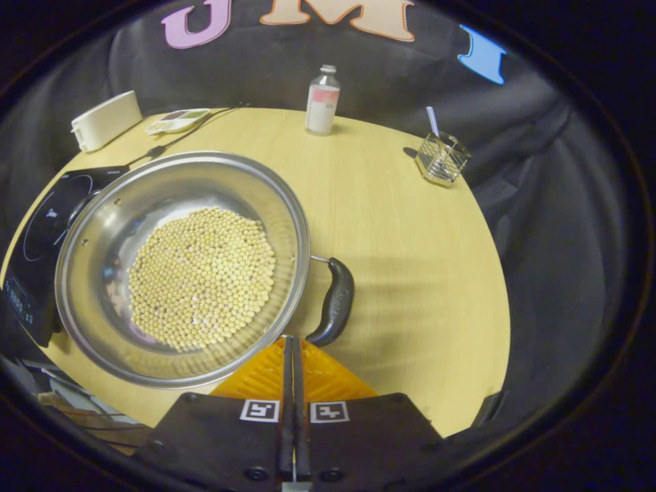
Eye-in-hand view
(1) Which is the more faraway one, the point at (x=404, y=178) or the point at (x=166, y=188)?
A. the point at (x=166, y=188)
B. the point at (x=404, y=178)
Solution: B
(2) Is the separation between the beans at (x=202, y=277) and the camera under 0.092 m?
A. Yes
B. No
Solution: B
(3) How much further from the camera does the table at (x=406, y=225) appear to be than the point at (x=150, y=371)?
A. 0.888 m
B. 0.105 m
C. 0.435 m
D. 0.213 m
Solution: D
